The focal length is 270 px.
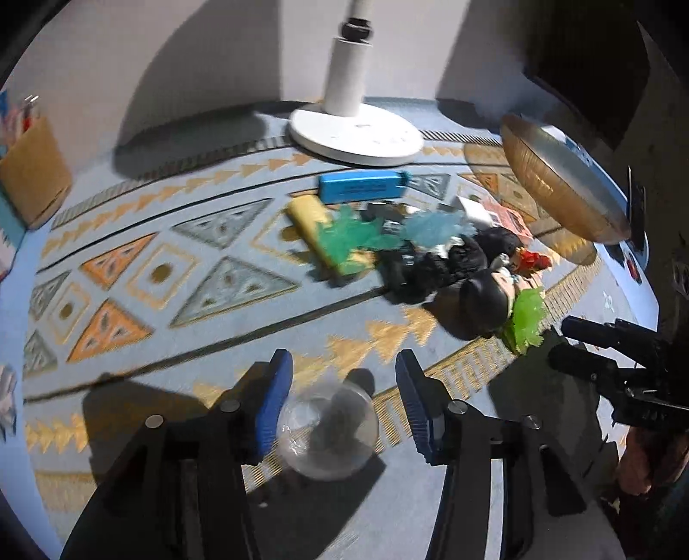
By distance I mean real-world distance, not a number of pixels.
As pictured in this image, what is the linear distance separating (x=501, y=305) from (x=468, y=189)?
175 millimetres

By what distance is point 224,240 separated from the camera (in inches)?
6.79

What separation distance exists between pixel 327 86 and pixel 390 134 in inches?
3.78

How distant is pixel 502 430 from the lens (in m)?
0.07

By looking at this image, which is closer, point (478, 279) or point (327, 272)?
point (478, 279)

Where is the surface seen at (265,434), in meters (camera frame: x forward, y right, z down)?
(0.074, -0.024, 0.048)

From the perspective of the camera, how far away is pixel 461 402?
0.250 ft

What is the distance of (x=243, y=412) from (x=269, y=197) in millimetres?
172

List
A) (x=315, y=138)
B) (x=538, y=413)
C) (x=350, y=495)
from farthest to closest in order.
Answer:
(x=315, y=138)
(x=538, y=413)
(x=350, y=495)

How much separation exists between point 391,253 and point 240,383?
0.12 m

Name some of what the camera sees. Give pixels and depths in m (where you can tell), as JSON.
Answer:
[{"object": "black-haired doll", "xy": [485, 297], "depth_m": 0.138}, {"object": "yellow block", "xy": [319, 233], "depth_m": 0.159}, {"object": "blue box", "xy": [364, 184], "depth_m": 0.197}, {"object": "clear plastic ball", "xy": [327, 430]}]

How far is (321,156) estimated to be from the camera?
9.52 inches

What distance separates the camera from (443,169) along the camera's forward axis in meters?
0.27

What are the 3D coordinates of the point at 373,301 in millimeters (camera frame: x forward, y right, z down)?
(164, 20, 8)

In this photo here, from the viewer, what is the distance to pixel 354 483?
0.350 feet

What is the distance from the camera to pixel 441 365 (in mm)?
147

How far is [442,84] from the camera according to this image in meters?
0.33

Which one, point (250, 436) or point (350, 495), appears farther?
point (350, 495)
